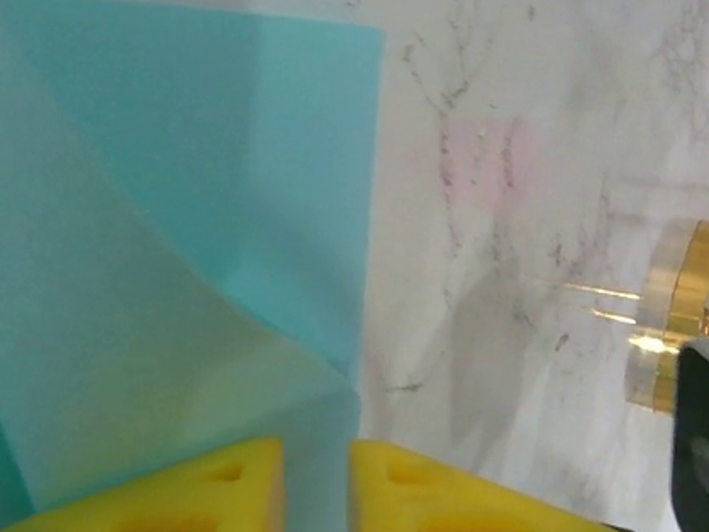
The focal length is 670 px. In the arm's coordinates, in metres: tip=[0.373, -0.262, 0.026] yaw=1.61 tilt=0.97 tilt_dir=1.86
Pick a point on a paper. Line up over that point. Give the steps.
Paper: at (111, 202)
Spot straight below the gripper: (266, 451)
Gap right in the picture: about -0.022 m
Gap up in the picture: about 0.042 m
Picture right, in the arm's axes = (cos(yaw), sin(yaw)) = (cos(1.61), sin(1.61)) = (-0.039, 0.999)
Picture up, in the arm's axes = (-sin(yaw), cos(yaw)) = (-0.999, -0.039)
Move = gap right * picture right + gap up * picture up = -0.022 * (-0.039, 0.999) + 0.042 * (-0.999, -0.039) = (-0.041, -0.024) m
Goal = tip + move = (0.373, -0.262) + (-0.041, -0.024) = (0.332, -0.286) m
Distance to move = sqrt((-0.041)^2 + (-0.024)^2) = 0.048 m
Lined up already (within 0.02 m)? 0.048 >= 0.02, so no
